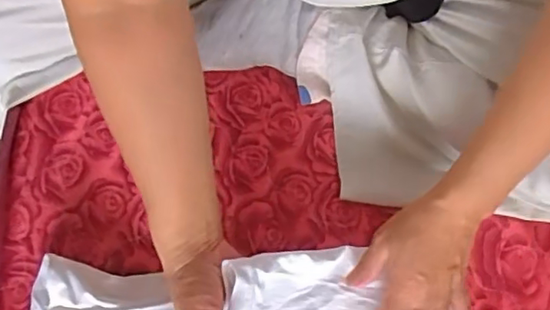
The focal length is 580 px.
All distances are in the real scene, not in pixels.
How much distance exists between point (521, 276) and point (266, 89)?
31.2cm

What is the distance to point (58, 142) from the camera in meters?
0.590

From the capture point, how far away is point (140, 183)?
45.3cm

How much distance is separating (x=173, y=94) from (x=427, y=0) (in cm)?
23.5

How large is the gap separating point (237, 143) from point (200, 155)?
130 millimetres

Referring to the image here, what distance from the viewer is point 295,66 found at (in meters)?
0.581

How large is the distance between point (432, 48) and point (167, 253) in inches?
11.60

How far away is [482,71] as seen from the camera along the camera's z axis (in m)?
0.489

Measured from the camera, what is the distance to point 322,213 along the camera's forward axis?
571mm

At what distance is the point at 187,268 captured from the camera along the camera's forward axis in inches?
18.29

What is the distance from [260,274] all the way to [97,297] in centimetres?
15.0

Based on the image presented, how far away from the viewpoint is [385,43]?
1.795 feet

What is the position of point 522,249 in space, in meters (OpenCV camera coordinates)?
(0.240, 0.091, 0.552)

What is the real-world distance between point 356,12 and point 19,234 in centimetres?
38.3

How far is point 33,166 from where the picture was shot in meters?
0.585

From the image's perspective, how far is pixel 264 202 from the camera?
57.7cm

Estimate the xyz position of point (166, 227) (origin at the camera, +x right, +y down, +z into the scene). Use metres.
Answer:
(-0.083, 0.056, 0.461)

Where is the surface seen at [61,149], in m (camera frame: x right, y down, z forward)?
(-0.208, -0.006, 0.588)
